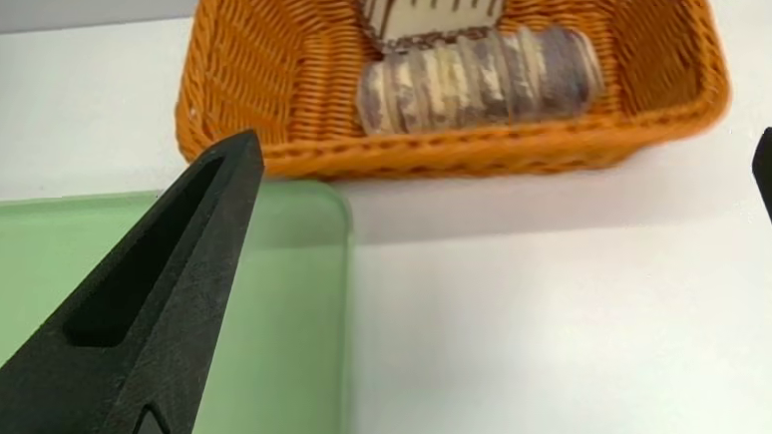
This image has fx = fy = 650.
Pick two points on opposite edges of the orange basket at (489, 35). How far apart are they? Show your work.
Actual span ≈ 29.7 cm
Edges: (185, 63), (711, 15)
Apparent span = √((711 − 185)² + (63 − 15)²) = 528 px
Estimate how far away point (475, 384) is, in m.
0.352
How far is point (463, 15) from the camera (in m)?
0.428
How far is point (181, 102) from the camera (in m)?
0.356
